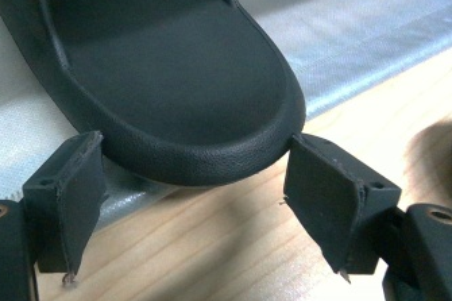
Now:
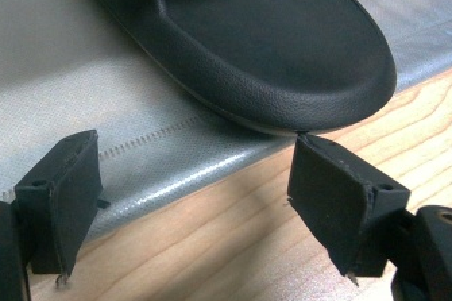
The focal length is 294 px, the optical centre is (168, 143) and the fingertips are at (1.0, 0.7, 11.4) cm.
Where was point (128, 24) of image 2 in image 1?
[37, 70]
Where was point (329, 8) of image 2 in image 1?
[238, 42]
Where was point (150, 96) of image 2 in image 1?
[69, 132]
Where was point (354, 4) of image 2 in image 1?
[260, 35]
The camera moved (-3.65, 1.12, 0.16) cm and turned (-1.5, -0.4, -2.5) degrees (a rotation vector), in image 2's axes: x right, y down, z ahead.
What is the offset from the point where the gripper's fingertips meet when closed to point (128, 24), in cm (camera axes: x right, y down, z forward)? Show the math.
In image 1: (37, 70)
Lens distortion: small
Without the rotation = (37, 70) rotated by (1.5, 0.4, 2.5) degrees = (42, 56)
Shift in x = 42 - 128 = -86 px
Pixels from centre = 42 - 168 = -126 px
Depth = (focal length · move right - pixels from centre · move ahead) / shift = (294 · (-3.65) - (-126) · 0.16) / (-86) = (-1073.1 - (-20.16)) / (-86) = -1052.94 / (-86) = 12.2 cm
Right of the camera = (x - centre x) · depth / focal length = (128 - 168) · 12.2 / 294 = -1.7 cm
Down from the camera = (y - centre y) · depth / focal length = (24 - 143) · 12.2 / 294 = -4.9 cm
From the fingertips = (right, down, depth) - fingertips = (-1.7, -4.9, 12.2) - (1.0, 0.7, 11.4) = (-2.7, -5.6, 0.8) cm
Between the fingers? no
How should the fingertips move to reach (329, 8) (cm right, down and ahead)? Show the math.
In image 1: (238, 42)
Lens distortion: small
Without the rotation = (238, 42) rotated by (1.5, 0.4, 2.5) degrees = (245, 36)
Shift in x = 245 - 329 = -84 px
Pixels from centre = 245 - 168 = 77 px
Depth = (focal length · move right - pixels from centre · move ahead) / shift = (294 · (-3.65) - 77 · 0.16) / (-84) = (-1073.1 - 12.32) / (-84) = -1085.42 / (-84) = 12.9 cm
Right of the camera = (x - centre x) · depth / focal length = (329 - 168) · 12.9 / 294 = 7.1 cm
Down from the camera = (y - centre y) · depth / focal length = (8 - 143) · 12.9 / 294 = -5.9 cm
From the fingertips = (right, down, depth) - fingertips = (7.1, -5.9, 12.9) - (1.0, 0.7, 11.4) = (6.1, -6.6, 1.5) cm
Between the fingers? no
